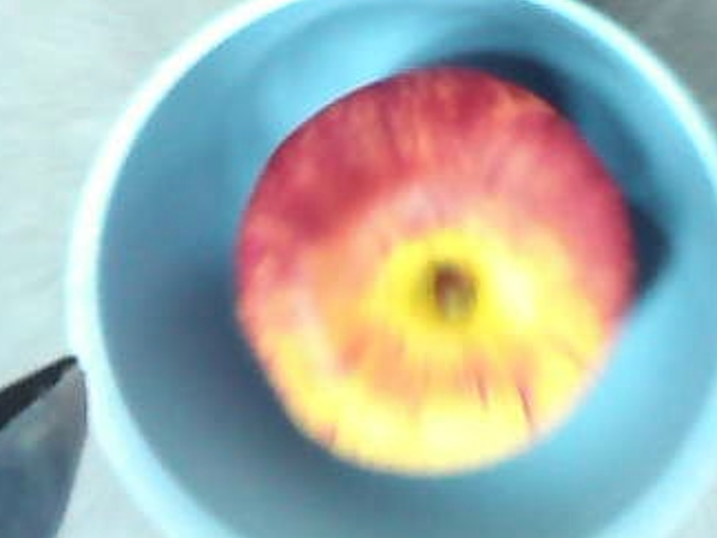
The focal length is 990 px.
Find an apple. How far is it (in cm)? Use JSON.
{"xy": [437, 249], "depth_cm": 16.4}
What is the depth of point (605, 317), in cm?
16.9
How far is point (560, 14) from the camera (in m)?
0.167
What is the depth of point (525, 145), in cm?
16.3
